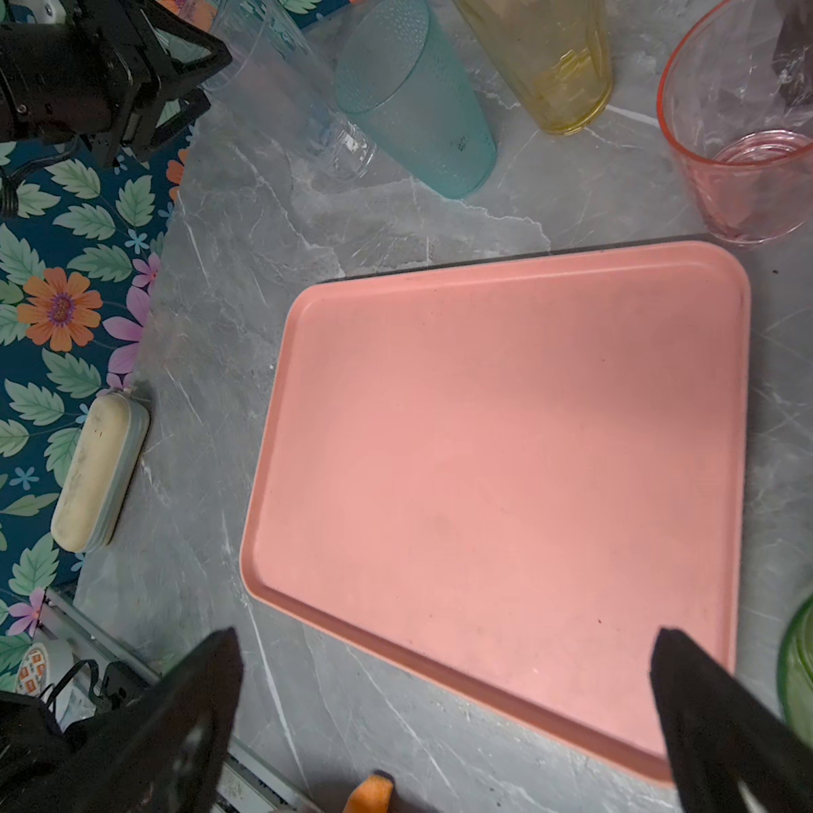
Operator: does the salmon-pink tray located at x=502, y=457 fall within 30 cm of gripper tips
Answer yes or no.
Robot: yes
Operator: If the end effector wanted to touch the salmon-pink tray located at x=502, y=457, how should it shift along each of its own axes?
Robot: right: 4.6 cm; down: 8.6 cm; forward: 19.9 cm
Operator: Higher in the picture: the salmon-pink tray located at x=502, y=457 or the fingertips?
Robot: the salmon-pink tray located at x=502, y=457
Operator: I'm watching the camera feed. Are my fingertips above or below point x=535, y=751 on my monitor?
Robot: above
